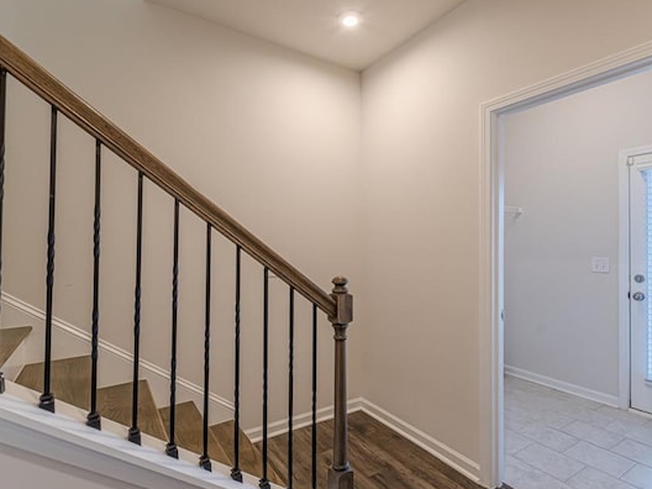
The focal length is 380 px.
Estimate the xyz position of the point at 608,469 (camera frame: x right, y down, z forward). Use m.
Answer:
(1.64, 1.31, 2.24)

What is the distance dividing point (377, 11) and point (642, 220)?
2.59 meters

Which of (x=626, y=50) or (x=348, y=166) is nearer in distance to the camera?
(x=626, y=50)

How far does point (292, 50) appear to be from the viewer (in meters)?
2.70

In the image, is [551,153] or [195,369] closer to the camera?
[195,369]

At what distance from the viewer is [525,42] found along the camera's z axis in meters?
1.94

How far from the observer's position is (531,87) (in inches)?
74.7

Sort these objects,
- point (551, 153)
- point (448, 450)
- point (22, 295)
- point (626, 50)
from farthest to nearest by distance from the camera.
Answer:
1. point (551, 153)
2. point (448, 450)
3. point (22, 295)
4. point (626, 50)

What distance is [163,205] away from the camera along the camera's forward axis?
2241 mm

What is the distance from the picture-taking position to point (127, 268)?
2.15 metres

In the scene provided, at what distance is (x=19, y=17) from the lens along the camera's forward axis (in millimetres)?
1903

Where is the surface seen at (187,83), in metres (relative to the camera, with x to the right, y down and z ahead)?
(-0.84, -0.97, 2.32)

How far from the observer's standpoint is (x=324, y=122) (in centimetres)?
284

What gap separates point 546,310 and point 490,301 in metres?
2.01

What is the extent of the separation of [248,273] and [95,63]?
1.45m

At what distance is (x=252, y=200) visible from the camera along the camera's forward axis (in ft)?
8.32

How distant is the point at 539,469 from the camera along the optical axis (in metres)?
2.24

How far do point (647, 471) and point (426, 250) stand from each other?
5.86 ft

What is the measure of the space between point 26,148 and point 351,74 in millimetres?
2183

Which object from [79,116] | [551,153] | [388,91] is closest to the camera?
[79,116]

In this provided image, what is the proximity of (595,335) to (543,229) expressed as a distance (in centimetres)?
102

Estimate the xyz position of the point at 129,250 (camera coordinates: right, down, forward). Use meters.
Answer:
(-1.11, 0.03, 2.15)

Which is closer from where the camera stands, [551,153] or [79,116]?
[79,116]
